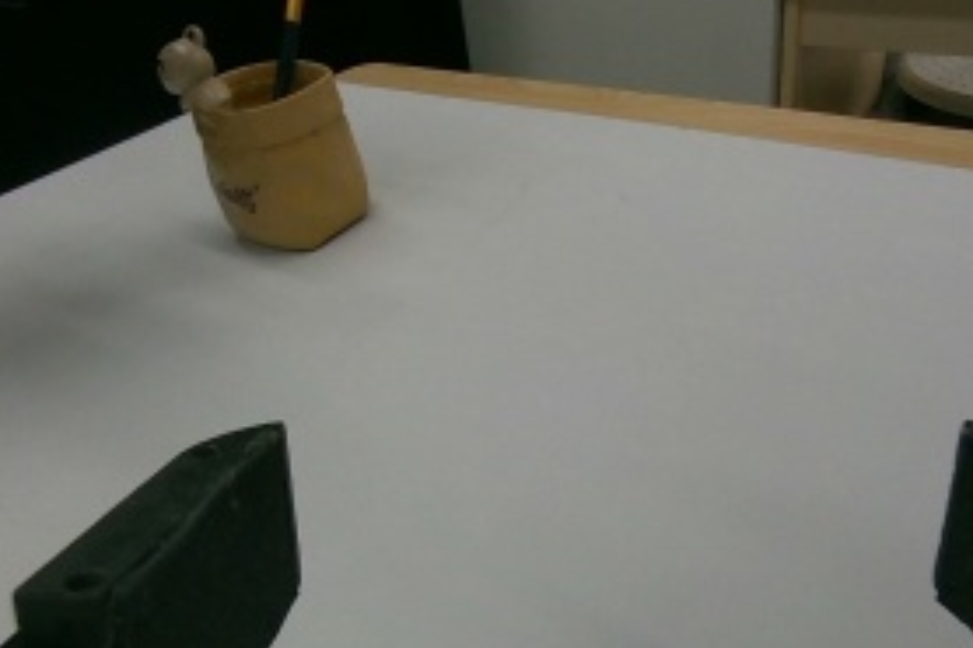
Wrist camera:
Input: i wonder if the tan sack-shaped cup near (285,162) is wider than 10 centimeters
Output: no
